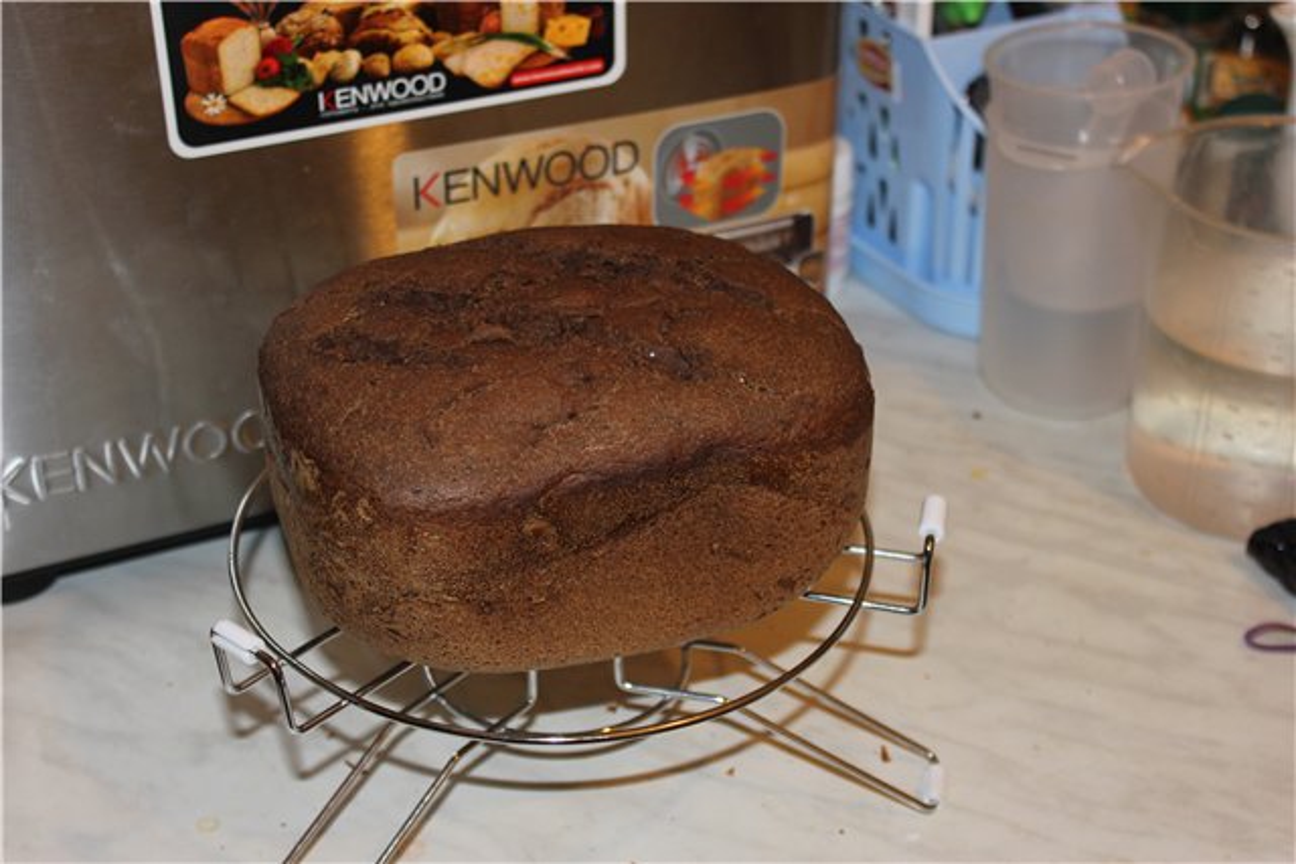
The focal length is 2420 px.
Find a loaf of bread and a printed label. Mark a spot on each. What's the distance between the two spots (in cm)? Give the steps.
Loaf of bread: pixel (563, 446), depth ≈ 67.4 cm
Printed label: pixel (634, 179), depth ≈ 85.0 cm
Gap across the image ≈ 9.5 cm
Depth gap = 85.0 − 67.4 = 17.6 cm
Total distance = √(gap across the image² + depth gap²) = √(9.5² + 17.6²) = 20.0 cm
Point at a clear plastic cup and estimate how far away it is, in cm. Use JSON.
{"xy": [1068, 209], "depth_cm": 88.0}
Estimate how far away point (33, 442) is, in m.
0.796
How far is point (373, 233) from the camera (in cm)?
81.4
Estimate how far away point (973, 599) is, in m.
0.837
